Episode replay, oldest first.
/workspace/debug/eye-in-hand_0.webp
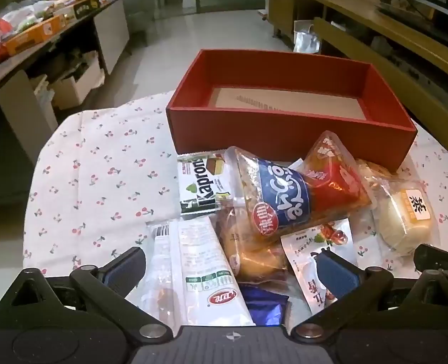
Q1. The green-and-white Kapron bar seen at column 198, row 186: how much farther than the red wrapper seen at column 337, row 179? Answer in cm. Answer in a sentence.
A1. It's 5.6 centimetres farther away.

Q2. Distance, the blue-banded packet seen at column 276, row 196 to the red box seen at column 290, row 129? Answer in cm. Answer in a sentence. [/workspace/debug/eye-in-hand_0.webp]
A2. My estimate is 10.0 centimetres.

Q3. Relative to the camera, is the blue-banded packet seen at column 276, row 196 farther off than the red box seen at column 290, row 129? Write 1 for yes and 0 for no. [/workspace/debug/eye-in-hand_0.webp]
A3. 0

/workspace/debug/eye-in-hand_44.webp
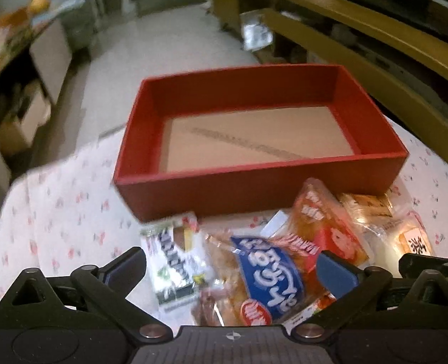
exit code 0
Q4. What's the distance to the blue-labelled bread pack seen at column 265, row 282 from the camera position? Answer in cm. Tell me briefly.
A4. About 16.1 centimetres.

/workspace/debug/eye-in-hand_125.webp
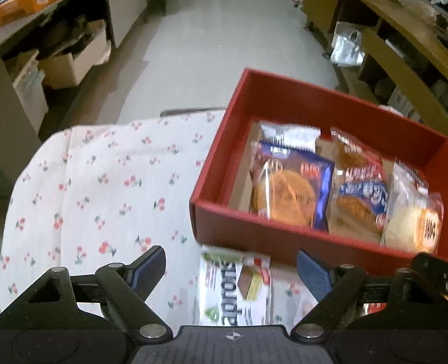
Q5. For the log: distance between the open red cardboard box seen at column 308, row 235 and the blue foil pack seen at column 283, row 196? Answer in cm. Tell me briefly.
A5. ~4.5 centimetres

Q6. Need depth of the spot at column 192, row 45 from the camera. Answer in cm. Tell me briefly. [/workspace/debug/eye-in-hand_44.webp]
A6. Estimated at 130.6 centimetres.

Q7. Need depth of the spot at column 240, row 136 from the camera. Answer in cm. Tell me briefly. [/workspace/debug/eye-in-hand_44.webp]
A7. 33.8 centimetres.

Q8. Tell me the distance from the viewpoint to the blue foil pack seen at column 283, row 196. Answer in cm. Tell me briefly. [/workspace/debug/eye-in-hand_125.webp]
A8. 20.7 centimetres, roughly.

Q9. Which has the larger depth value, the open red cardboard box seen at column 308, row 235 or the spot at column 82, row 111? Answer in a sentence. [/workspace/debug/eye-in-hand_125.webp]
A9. The spot at column 82, row 111 is more distant.

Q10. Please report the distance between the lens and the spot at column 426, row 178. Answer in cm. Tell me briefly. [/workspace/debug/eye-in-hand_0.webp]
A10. Roughly 27.9 centimetres.

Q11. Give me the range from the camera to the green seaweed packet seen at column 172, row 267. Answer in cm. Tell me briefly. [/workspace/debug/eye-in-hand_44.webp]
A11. About 21.8 centimetres.

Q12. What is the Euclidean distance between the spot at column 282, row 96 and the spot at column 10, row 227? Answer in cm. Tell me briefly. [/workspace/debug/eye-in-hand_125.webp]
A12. Looks like 33.7 centimetres.

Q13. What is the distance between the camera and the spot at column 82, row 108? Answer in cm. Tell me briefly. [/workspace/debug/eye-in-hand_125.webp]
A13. Close to 75.8 centimetres.

